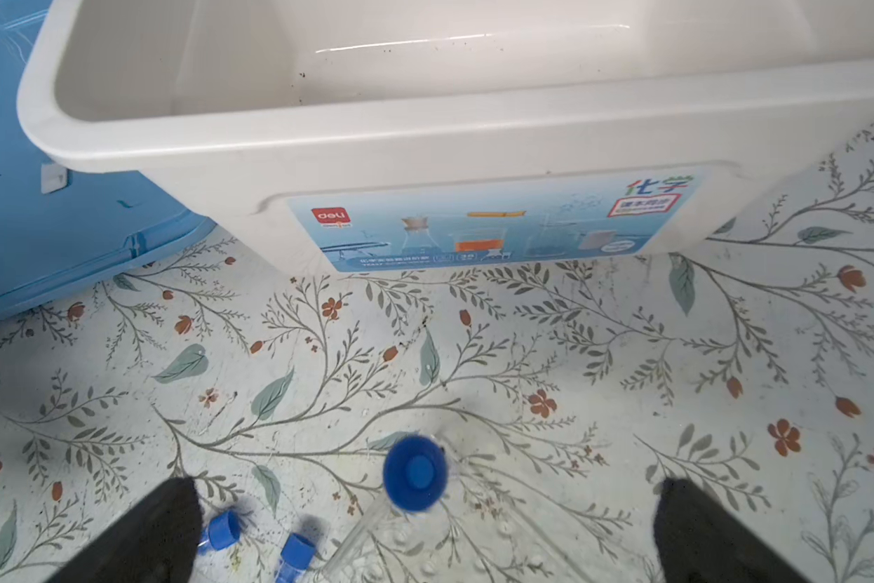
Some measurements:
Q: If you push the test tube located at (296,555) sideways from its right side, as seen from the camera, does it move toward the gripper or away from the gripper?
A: away from the gripper
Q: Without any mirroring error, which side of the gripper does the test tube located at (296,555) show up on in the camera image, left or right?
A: left
